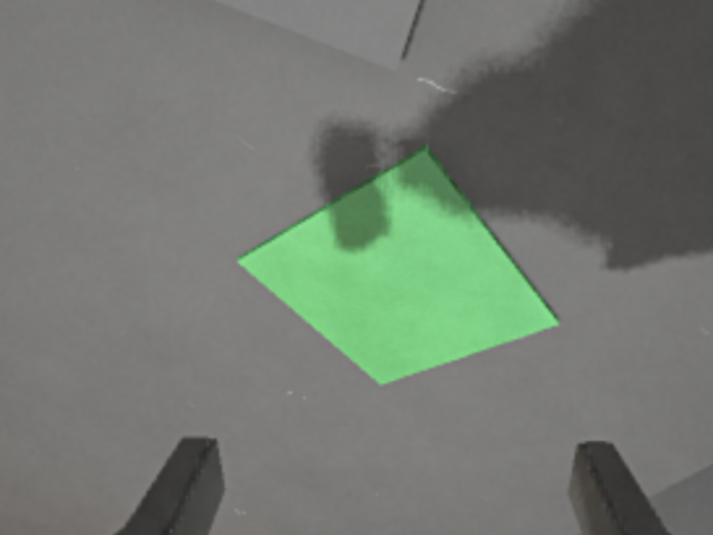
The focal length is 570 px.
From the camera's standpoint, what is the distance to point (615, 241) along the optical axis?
18.2 centimetres

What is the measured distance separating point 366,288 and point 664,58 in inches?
4.69

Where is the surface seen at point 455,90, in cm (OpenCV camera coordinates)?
(2.8, -4.8, 16.0)

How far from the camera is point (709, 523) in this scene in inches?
61.33

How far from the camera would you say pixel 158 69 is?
0.574 ft

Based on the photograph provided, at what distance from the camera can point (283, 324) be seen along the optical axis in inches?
9.64

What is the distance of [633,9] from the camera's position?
0.137 metres

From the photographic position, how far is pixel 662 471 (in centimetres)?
26.7

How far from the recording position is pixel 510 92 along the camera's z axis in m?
0.157

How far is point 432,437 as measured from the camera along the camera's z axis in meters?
0.285

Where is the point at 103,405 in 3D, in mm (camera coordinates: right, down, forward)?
(-140, 79, 326)
